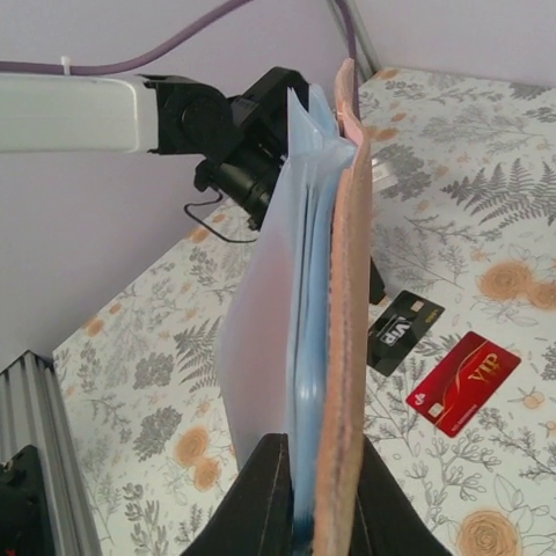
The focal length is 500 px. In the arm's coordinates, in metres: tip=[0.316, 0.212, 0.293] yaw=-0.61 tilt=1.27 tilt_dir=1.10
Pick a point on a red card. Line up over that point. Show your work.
Red card: at (474, 370)
Going straight down, the gripper lands: below the image
Gap right in the image ~ 0.008 m
Gap up in the image ~ 0.200 m
Image right, in the arm's axes = (cos(yaw), sin(yaw)) = (cos(-0.61), sin(-0.61)) = (0.820, -0.573)
Image up, in the arm's axes = (-sin(yaw), cos(yaw)) = (0.573, 0.820)
Move = gap right * image right + gap up * image up = 0.008 * (0.820, -0.573) + 0.200 * (0.573, 0.820) = (0.121, 0.159) m
Goal = tip + move = (0.316, 0.212) + (0.121, 0.159) = (0.437, 0.371) m
Length of the move = sqrt(0.121**2 + 0.159**2) = 0.200 m
Already lined up (within 0.02 m)? 0.200 >= 0.02, so no
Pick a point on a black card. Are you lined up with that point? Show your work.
Black card: at (396, 333)
Going straight down, the gripper lands: below the image
Gap right in the image ~ -0.052 m
Gap up in the image ~ 0.260 m
Image right, in the arm's axes = (cos(yaw), sin(yaw)) = (cos(-0.61), sin(-0.61)) = (0.820, -0.573)
Image up, in the arm's axes = (-sin(yaw), cos(yaw)) = (0.573, 0.820)
Move = gap right * image right + gap up * image up = -0.052 * (0.820, -0.573) + 0.260 * (0.573, 0.820) = (0.106, 0.243) m
Goal = tip + move = (0.316, 0.212) + (0.106, 0.243) = (0.422, 0.455) m
Length of the move = sqrt(0.106**2 + 0.243**2) = 0.265 m
Lined up (within 0.02 m)? 0.265 >= 0.02, so no
